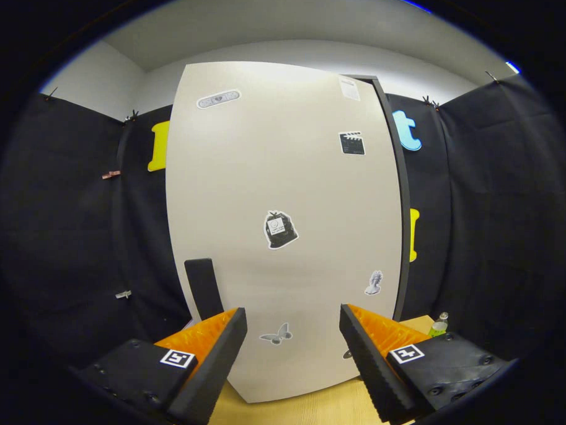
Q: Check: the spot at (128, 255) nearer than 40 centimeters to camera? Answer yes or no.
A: No
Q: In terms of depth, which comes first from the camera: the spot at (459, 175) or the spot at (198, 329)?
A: The spot at (198, 329)
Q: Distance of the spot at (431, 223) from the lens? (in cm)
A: About 84.4 centimeters
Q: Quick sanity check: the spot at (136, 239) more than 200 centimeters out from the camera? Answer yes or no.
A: No
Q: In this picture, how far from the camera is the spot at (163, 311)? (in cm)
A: About 74.3 centimeters
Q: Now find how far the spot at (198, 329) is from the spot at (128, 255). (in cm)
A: About 93.6 centimeters
